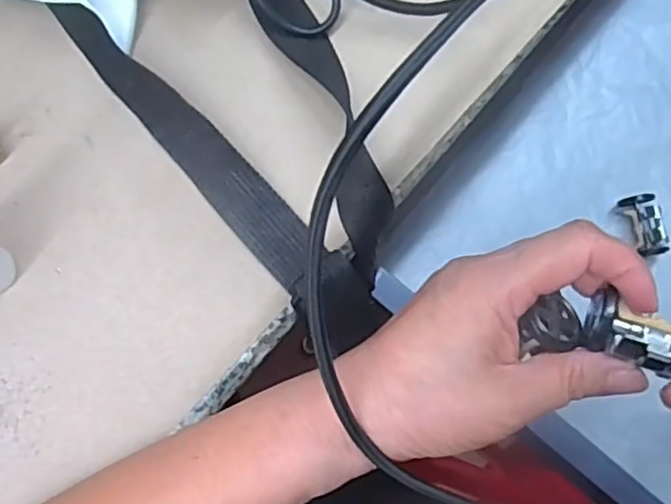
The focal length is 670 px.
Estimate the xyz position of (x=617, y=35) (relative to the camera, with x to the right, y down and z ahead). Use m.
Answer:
(0.234, -0.180, 0.578)

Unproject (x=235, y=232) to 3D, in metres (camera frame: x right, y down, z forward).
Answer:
(-0.043, -0.008, 0.285)

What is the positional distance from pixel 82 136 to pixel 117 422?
125 mm

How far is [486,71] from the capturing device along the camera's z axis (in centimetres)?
29.7

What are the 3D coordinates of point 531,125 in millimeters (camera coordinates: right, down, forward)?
(160, -103, 563)

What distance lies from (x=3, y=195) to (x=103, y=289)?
61 mm

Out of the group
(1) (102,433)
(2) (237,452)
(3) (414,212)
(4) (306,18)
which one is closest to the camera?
(2) (237,452)

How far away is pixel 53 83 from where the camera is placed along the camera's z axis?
0.293 metres

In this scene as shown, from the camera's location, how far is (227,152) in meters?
0.282

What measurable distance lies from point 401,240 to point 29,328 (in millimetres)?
327

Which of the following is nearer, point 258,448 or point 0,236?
point 258,448

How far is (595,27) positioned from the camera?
0.579 m

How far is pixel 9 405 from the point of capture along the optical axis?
27.4 centimetres

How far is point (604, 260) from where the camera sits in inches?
9.45

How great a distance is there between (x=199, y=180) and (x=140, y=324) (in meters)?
0.066

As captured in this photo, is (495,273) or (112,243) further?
(112,243)

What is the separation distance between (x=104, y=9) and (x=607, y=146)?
16.96 inches

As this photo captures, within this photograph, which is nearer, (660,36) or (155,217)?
(155,217)

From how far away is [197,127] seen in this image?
281mm

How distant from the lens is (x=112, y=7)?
0.927ft

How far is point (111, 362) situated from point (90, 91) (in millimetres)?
119

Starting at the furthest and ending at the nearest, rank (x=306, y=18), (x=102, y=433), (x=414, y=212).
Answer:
(x=414, y=212) > (x=306, y=18) > (x=102, y=433)

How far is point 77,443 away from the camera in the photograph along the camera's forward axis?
0.886 feet
